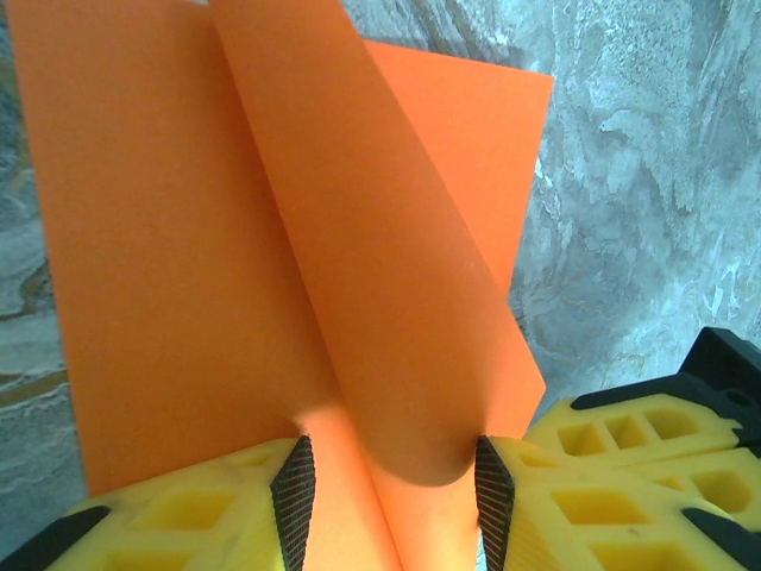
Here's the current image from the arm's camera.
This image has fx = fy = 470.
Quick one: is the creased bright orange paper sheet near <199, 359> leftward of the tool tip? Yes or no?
Yes
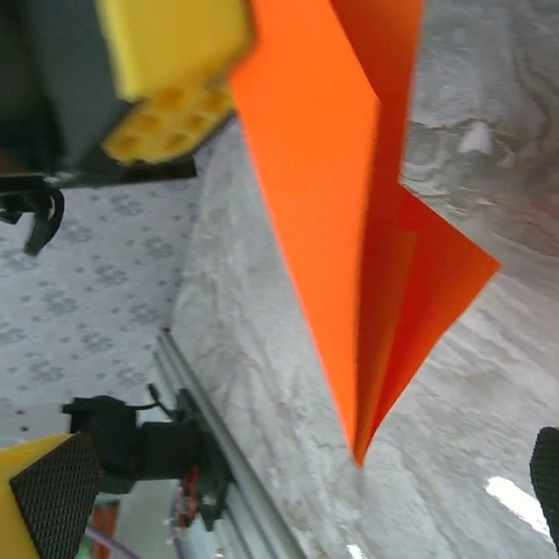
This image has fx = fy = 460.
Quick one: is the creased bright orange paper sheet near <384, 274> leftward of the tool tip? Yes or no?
No
